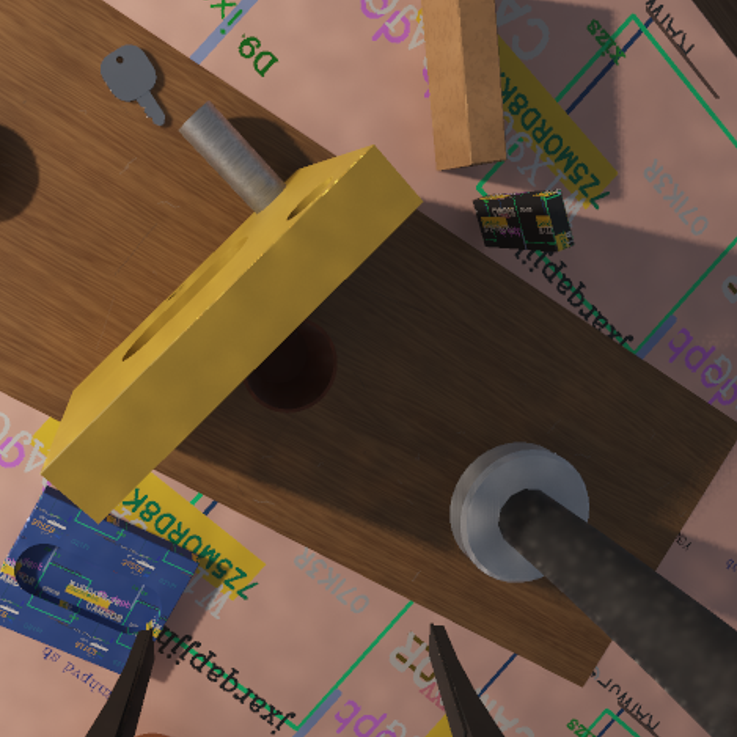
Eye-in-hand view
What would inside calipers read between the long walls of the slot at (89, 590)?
~3.2 centimetres
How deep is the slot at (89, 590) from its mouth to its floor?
~0.9 centimetres
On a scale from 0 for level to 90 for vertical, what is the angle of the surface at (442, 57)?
~90 degrees
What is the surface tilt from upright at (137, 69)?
~90 degrees
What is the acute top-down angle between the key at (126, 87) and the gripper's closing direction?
~58 degrees
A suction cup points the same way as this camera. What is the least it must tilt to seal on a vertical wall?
~70 degrees
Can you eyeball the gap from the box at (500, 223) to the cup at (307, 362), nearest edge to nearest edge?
~11.9 centimetres
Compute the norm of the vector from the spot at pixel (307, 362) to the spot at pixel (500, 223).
~14.0 centimetres
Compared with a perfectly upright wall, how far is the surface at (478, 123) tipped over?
~90 degrees
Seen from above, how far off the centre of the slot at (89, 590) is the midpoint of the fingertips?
~13.8 centimetres
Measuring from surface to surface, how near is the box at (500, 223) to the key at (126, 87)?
~19.1 centimetres
